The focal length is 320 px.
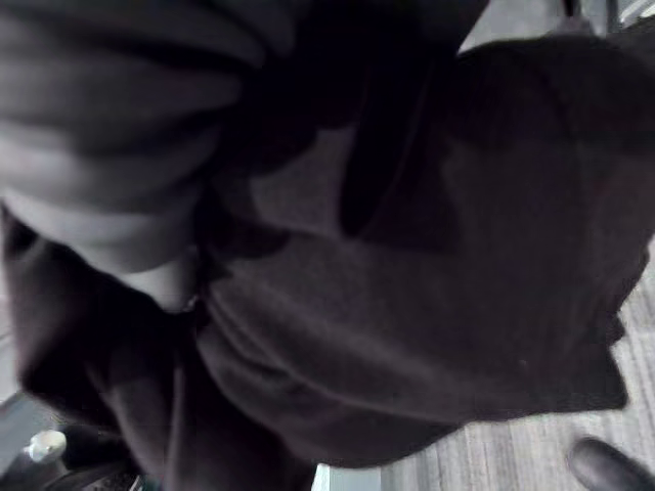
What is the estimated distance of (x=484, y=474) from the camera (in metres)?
0.627

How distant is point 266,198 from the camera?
0.069 metres

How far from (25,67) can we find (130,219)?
0.087ft

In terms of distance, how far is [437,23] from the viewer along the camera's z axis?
0.255 ft

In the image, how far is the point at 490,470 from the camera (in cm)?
62.3

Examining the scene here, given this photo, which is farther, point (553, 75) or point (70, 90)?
point (553, 75)

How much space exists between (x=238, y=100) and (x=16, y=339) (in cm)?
8.5

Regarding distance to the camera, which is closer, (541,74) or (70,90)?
(70,90)

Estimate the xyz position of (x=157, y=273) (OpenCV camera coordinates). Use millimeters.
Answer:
(-37, 2, 72)

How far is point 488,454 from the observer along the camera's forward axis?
634 millimetres

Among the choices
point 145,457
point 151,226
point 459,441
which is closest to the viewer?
point 151,226

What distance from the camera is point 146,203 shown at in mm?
62

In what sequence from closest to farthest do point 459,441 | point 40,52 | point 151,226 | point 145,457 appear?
point 40,52
point 151,226
point 145,457
point 459,441

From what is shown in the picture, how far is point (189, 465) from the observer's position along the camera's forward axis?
90 millimetres

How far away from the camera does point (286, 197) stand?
6.8 cm

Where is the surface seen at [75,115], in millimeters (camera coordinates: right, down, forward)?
(-36, -22, 47)

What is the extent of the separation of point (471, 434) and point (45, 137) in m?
0.810

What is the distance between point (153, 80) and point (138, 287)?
46 mm

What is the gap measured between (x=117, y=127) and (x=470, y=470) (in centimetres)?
81.1

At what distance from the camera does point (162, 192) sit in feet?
0.205

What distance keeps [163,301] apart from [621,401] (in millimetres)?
141

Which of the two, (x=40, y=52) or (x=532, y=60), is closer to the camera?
(x=40, y=52)

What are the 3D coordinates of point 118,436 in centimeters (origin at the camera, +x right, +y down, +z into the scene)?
(-5.9, 5.0, 9.4)
